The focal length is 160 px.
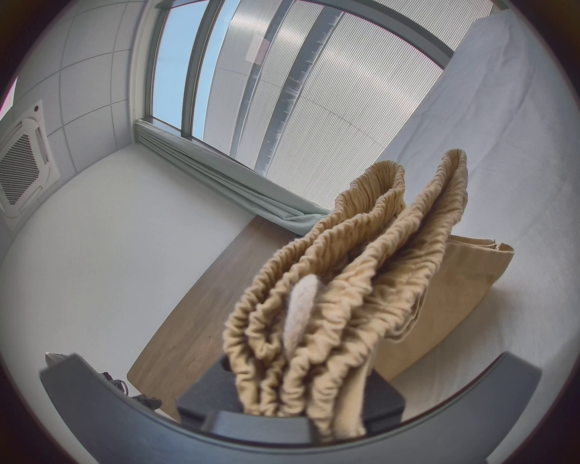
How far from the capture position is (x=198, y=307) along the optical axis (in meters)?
0.764

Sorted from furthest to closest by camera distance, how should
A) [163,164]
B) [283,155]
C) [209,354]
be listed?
[163,164] → [283,155] → [209,354]

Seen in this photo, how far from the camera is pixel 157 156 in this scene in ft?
4.689

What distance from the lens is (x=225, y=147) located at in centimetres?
119.7

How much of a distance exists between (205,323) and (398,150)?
1239 millimetres

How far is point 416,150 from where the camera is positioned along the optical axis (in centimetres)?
36.1

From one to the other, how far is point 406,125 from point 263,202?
3.388 ft

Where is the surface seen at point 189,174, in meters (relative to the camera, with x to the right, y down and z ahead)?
(-1.054, -0.612, 1.431)

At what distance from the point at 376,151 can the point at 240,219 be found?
113.7cm

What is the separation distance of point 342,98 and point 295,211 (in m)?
0.818

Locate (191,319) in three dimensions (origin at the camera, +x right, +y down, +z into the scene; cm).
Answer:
(-54.1, 48.1, 71.2)

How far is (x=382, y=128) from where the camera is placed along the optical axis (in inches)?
28.59

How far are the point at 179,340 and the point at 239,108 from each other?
155.2cm

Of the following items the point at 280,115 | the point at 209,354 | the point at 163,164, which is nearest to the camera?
the point at 209,354

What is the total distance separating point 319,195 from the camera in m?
1.144

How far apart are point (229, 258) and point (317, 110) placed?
1.115m

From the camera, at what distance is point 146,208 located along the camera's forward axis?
39.94 inches

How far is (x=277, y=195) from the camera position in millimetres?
1157

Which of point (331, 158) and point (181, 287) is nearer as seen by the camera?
point (181, 287)

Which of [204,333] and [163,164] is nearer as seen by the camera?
[204,333]

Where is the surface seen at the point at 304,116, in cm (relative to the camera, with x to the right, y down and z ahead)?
(9.5, -74.0, 85.9)

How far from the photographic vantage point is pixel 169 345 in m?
0.579

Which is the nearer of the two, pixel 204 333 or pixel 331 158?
pixel 204 333
